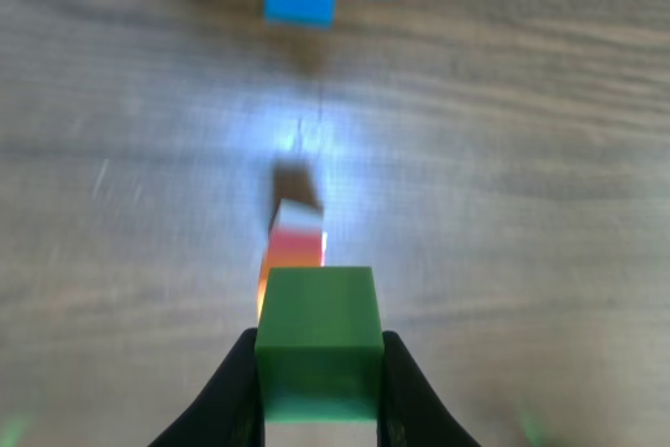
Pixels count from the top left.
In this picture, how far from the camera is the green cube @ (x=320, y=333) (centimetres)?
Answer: 8.4 centimetres
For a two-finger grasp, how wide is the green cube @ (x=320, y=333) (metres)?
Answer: 0.026 metres
